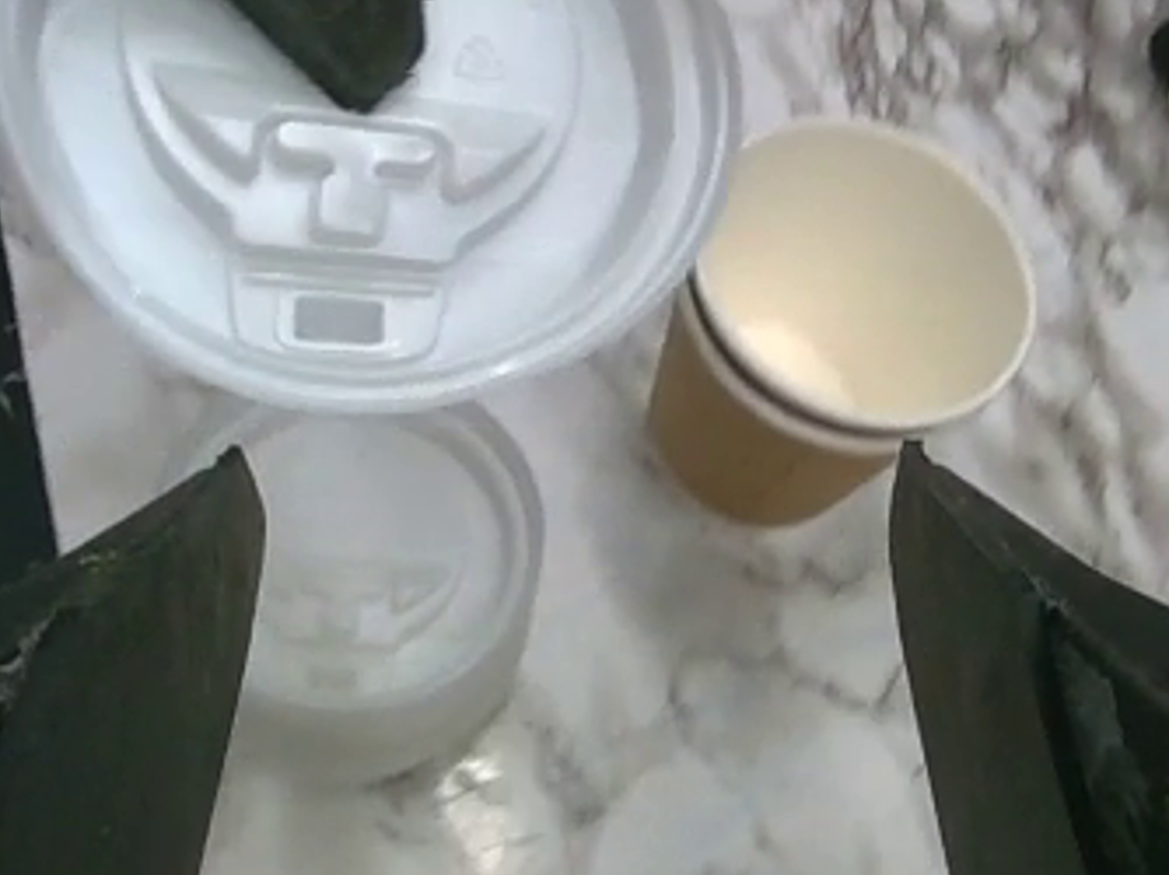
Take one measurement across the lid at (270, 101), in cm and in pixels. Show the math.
True size ≈ 8.3 cm
Endpoints: (6, 159), (714, 4)
Apparent size = √((714 - 6)² + (159 - 4)²) = 725 px
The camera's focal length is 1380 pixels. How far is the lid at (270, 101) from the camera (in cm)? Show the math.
Distance from the camera = focal length · true size / apparent size = 1380 · 8.3 / 725 = 15.8 cm
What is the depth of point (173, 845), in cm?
12.2
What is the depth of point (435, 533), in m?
0.336
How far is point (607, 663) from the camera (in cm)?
37.9
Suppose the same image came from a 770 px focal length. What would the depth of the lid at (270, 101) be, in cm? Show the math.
Distance from the camera = focal length · true size / apparent size = 770 · 8.3 / 725 = 8.8 cm
